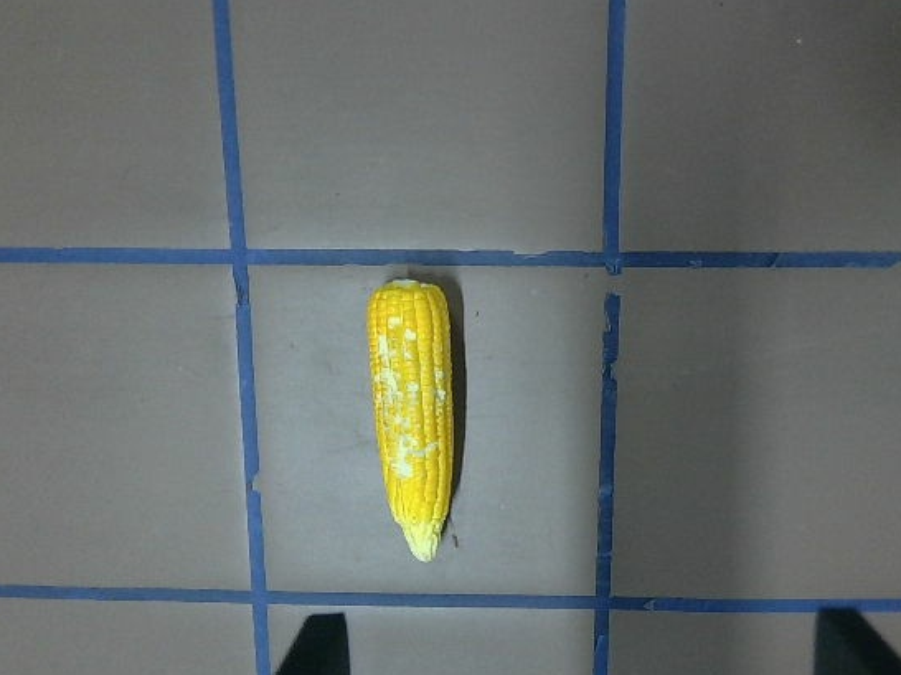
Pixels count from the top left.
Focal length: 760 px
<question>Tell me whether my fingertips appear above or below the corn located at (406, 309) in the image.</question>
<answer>Below.</answer>
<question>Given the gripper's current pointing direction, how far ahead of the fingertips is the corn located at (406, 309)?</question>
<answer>0.304 metres.</answer>
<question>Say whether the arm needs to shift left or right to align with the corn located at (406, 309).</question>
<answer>Left.</answer>
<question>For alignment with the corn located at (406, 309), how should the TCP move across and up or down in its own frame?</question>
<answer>Left 0.078 metres, up 0.052 metres.</answer>
